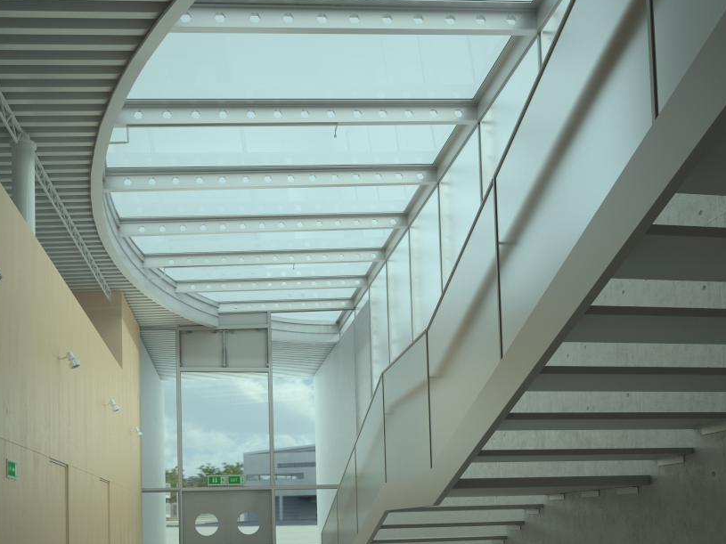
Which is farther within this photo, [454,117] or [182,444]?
[182,444]

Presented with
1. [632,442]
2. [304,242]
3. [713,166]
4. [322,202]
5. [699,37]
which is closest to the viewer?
[699,37]

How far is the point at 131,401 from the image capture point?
14.4 metres

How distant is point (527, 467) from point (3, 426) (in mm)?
4765

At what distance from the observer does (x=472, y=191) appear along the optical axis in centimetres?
974

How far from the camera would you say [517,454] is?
14.9 feet

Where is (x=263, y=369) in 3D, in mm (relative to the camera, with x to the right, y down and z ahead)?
(-2207, 2115, 16802)

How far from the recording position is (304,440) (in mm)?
16491

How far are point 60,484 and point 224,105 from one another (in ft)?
14.8

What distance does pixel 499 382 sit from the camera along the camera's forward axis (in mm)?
3929

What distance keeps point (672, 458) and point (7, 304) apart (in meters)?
5.28

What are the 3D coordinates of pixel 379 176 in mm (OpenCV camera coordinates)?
(224, -1269, 11451)

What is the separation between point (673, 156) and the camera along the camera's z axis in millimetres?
2588

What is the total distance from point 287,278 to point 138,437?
4475 millimetres

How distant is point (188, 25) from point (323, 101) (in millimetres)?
2207

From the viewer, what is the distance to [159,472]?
1572 cm

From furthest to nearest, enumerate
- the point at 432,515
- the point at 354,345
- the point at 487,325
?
the point at 354,345 > the point at 432,515 > the point at 487,325

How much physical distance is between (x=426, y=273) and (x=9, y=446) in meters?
6.95

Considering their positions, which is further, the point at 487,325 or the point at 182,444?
the point at 182,444

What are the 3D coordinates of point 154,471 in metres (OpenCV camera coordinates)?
(-4.48, 4.15, 15.70)

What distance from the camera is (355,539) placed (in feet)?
25.7

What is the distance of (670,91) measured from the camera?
106 inches

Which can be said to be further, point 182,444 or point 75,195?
point 182,444
